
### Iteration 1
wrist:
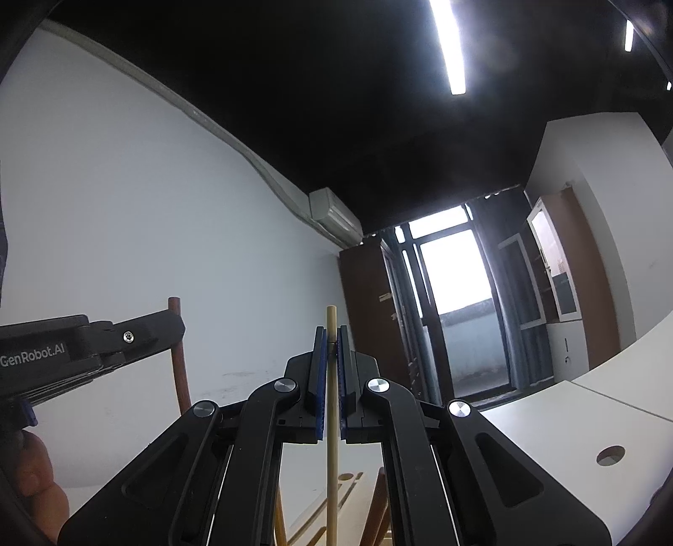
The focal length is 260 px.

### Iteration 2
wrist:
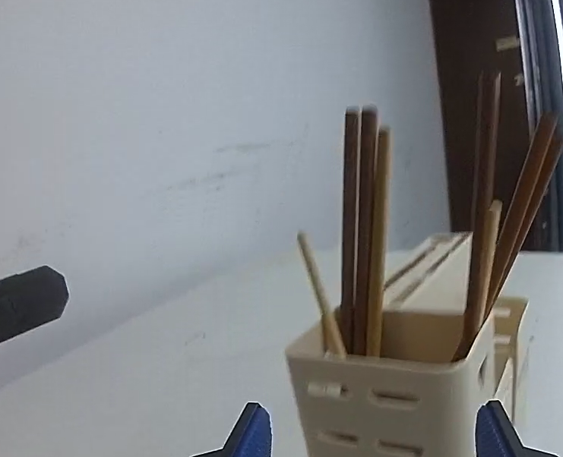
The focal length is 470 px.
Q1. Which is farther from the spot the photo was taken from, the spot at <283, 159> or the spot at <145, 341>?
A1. The spot at <283, 159>, by depth.

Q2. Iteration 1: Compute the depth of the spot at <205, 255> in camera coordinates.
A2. I'd estimate 96 cm.

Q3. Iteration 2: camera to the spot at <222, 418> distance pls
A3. Around 41 cm.

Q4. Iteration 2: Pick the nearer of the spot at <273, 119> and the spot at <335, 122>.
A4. The spot at <273, 119>, it seems.

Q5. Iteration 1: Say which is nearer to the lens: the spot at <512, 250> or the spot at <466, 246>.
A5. The spot at <512, 250>.

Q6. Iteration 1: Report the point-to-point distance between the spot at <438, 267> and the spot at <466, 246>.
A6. My estimate is 44 cm.

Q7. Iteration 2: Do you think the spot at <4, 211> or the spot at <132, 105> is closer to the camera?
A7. Should be the spot at <4, 211>.

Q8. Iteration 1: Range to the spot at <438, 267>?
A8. 291 cm, roughly.

